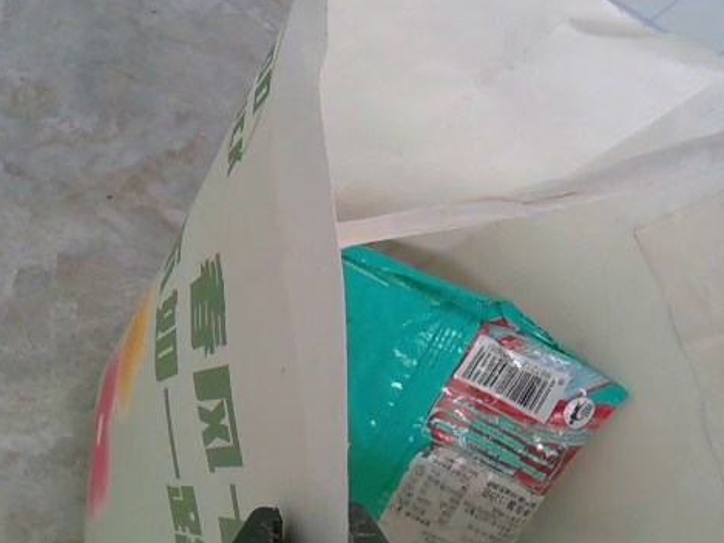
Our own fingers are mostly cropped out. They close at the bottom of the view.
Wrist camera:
Relative distance to fingertips: is the teal packet near (474, 409) or the paper bag near (548, 155) closer?
Answer:
the teal packet
